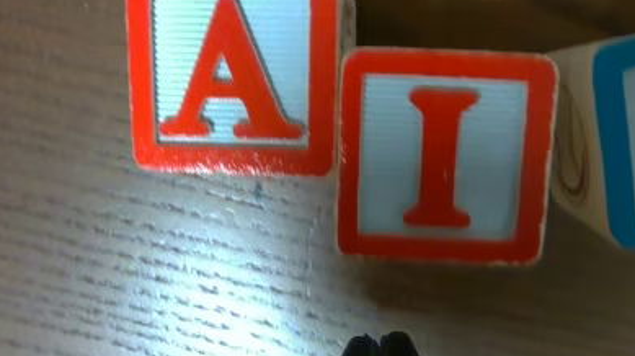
### Compared to the cube seen at column 448, row 110, is the block seen at column 240, row 22 more to the left or to the right in this photo?
left

### Image-space vertical direction needed to move the block seen at column 240, row 22 onto the cube seen at column 448, row 110: up or down?
down

### Quick check: is the cube seen at column 448, row 110 less than 1 centimeter wide? Answer yes or no.
no

